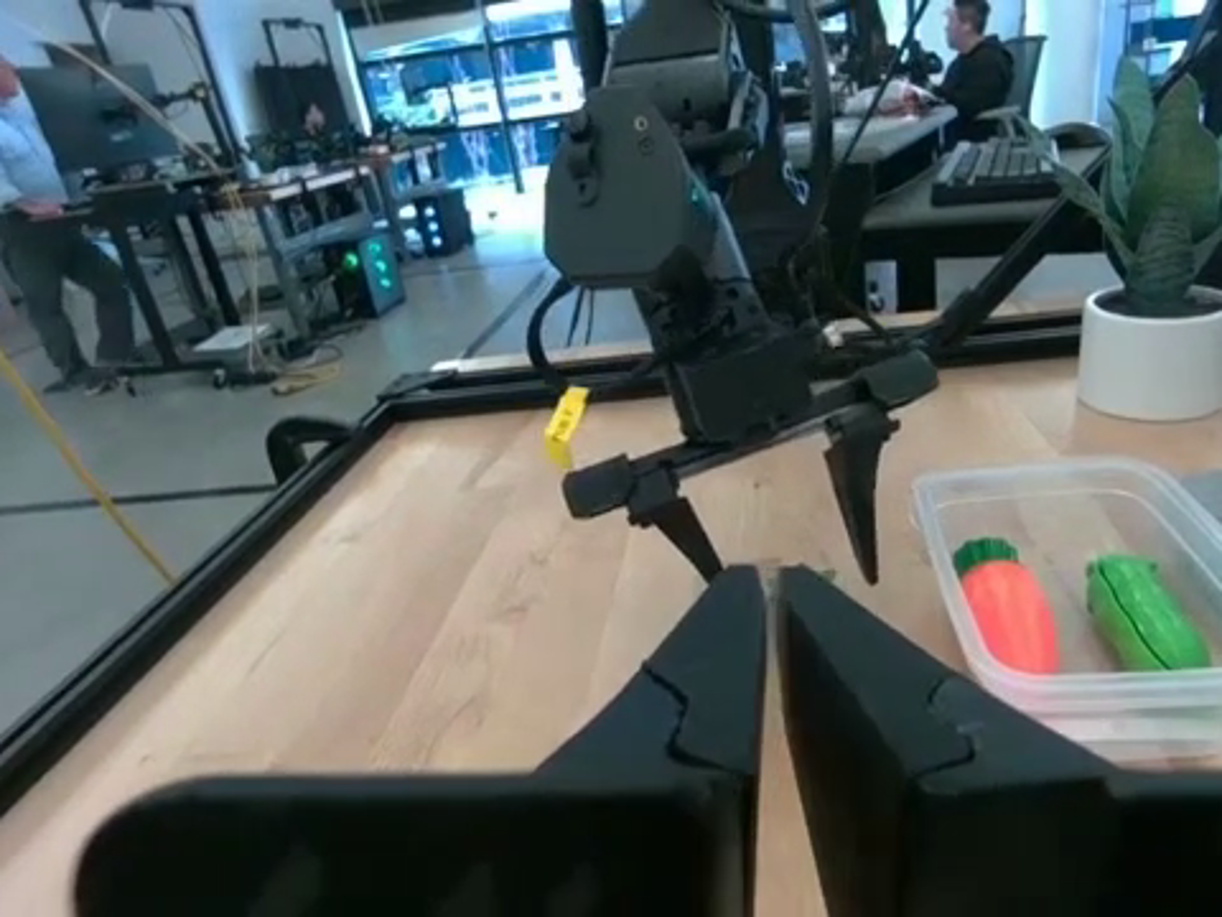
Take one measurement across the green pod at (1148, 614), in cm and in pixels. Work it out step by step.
True span ≈ 3.2 cm
Endpoints: (1109, 640), (1173, 599)
Span in the image = √((1173 - 1109)² + (640 - 599)²) = 76 px
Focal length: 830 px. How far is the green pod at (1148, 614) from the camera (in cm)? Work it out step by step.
Distance = focal length · true span / span in the image = 830 · 3.2 / 76 = 34.9 cm
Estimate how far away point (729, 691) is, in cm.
7.2
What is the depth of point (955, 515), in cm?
43.3
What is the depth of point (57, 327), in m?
3.861
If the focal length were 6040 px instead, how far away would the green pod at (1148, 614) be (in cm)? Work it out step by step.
Distance = focal length · true span / span in the image = 6040 · 3.2 / 76 = 254.3 cm
